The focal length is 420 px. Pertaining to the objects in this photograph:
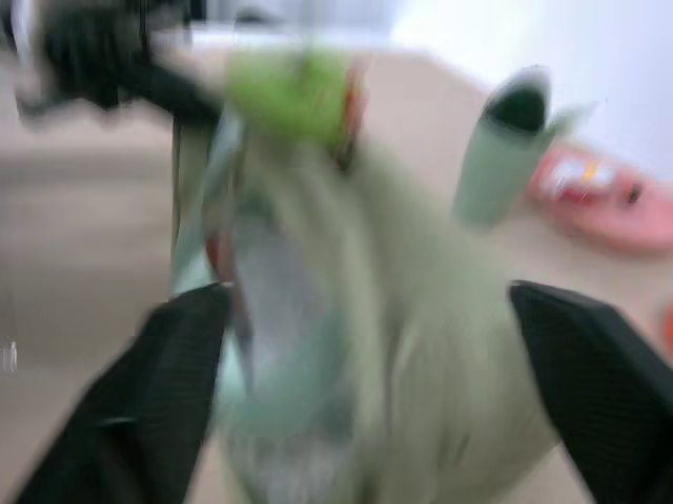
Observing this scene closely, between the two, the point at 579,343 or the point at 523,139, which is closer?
the point at 579,343

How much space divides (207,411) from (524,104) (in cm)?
37.0

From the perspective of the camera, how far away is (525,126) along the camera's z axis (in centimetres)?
36.8

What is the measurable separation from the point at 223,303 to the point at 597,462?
0.258 feet

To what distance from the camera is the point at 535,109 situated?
35.6cm

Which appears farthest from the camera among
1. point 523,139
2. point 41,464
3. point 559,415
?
point 523,139

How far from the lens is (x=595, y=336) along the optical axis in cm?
7.1

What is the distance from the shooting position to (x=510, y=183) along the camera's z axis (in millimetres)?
403

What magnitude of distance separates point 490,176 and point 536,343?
338 millimetres

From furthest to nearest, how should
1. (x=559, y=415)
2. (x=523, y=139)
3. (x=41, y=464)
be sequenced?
(x=523, y=139) → (x=559, y=415) → (x=41, y=464)

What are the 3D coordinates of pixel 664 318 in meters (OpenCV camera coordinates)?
(0.301, 0.061, 0.371)

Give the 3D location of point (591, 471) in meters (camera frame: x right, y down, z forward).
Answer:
(0.046, 0.039, 0.072)

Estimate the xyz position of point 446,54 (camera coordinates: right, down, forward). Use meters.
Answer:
(0.239, -0.411, 0.855)

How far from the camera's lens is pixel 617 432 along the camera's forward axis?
66 mm

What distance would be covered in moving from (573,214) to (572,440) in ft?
1.469

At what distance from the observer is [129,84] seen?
216 mm

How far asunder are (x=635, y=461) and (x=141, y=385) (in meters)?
0.077

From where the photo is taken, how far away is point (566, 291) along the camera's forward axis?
90mm

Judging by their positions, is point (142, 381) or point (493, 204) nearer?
point (142, 381)

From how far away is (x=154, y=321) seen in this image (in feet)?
0.249

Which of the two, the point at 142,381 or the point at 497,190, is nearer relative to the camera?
the point at 142,381

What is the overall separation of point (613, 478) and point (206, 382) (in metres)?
0.074

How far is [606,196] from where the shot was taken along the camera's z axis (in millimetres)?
507
